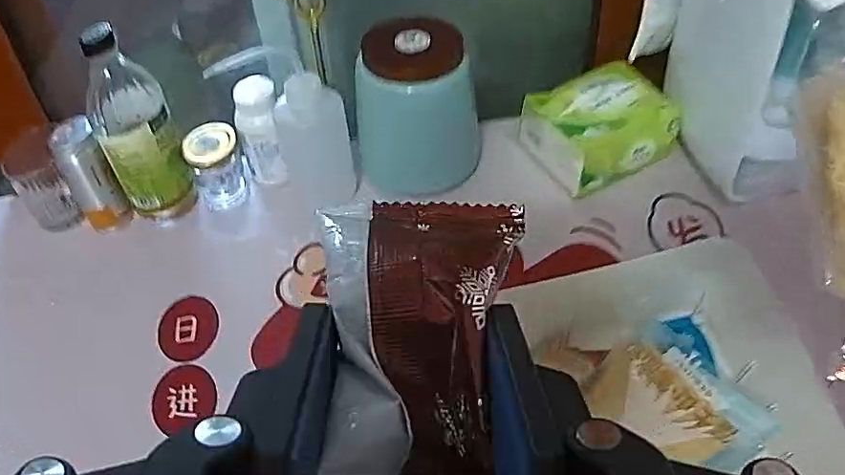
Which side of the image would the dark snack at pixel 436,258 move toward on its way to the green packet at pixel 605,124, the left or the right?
right
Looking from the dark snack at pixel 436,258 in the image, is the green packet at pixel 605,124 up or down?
up
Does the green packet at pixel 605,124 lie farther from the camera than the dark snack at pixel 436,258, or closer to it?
farther
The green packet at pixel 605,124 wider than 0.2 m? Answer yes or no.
no
